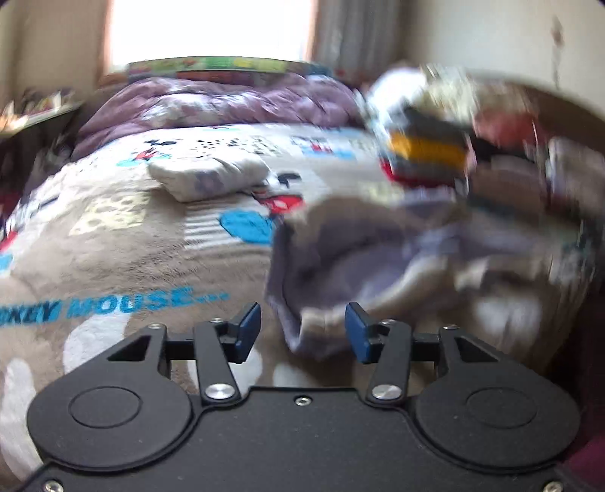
Camera distance of the beige fleece blanket seen at x=151, y=246?
a: 0.34 metres b: 0.24 metres
-> a
Is the spot at pixel x=227, y=134 further away from the camera than the purple quilt seen at x=227, y=100?
a: No b: Yes
-> a
What is the distance between the camera and the spot at pixel x=368, y=128?
a: 0.41 metres b: 0.79 metres c: 1.52 metres
-> c
Relative to the camera, is the spot at pixel x=207, y=257 farther off than the spot at pixel x=476, y=344?
a: No b: Yes
-> b
Based on this photo, what's the distance between the spot at pixel x=264, y=13 and the beige fleece blanket seen at x=151, y=246?
a: 1.98 metres b: 0.72 metres c: 1.19 metres d: 0.43 metres
-> a
Give the depth of the spot at pixel x=264, y=13 relative to the camera.
a: 2.55 metres b: 4.40 metres c: 7.60 metres d: 1.48 metres
-> d
